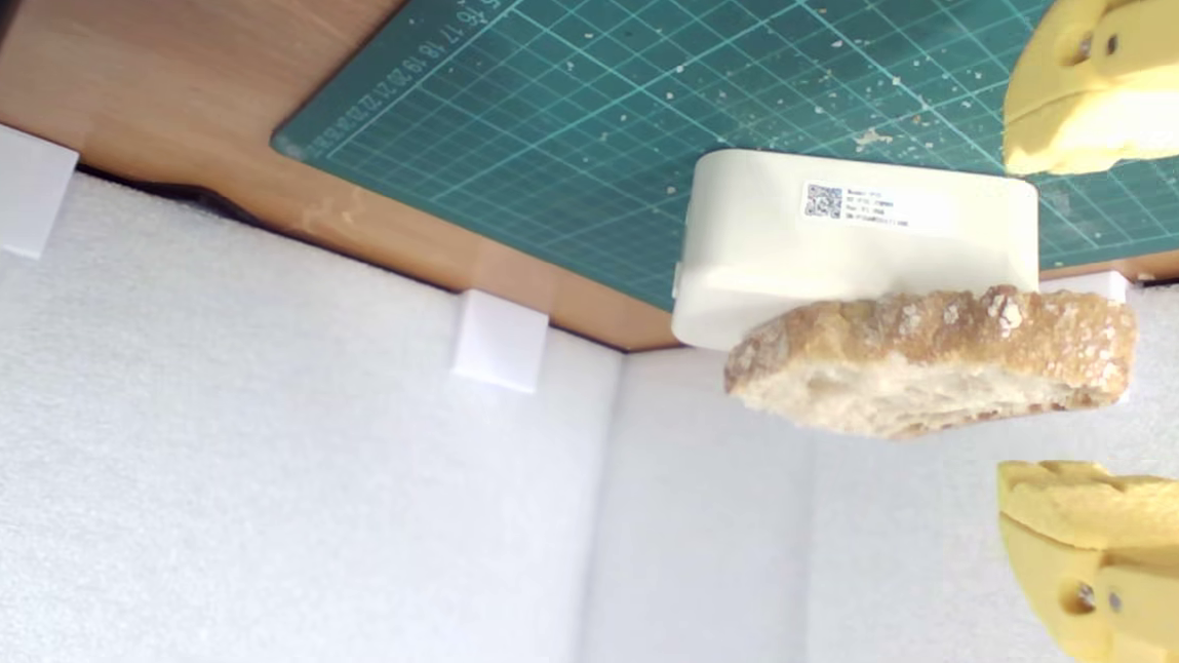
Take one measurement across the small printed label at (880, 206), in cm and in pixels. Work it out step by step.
Real size ≈ 6.2 cm
Edge pixels: (802, 198), (953, 215)
Apparent size = √((953 - 802)² + (215 - 198)²) = 152 px
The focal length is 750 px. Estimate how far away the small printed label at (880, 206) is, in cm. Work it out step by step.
Depth = focal length × real size / apparent size = 750 × 6.2 / 152 = 30.6 cm
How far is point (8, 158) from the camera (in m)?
0.447
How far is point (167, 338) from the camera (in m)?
0.499
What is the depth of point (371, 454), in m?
0.571
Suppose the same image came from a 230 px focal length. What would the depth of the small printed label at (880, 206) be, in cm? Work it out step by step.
Depth = focal length × real size / apparent size = 230 × 6.2 / 152 = 9.4 cm
